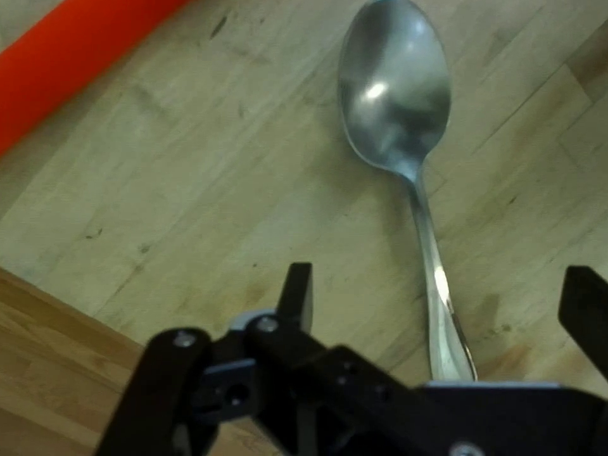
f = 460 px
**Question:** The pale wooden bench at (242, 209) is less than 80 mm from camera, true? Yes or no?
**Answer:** no

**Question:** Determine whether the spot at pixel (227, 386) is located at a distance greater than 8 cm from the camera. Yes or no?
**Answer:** yes

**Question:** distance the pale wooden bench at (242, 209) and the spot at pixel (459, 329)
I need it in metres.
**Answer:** 0.119 m

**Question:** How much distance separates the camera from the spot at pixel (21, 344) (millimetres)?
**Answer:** 1229 mm

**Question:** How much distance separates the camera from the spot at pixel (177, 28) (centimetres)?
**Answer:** 15.9 cm

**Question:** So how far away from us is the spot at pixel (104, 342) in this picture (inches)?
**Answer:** 49.1 in

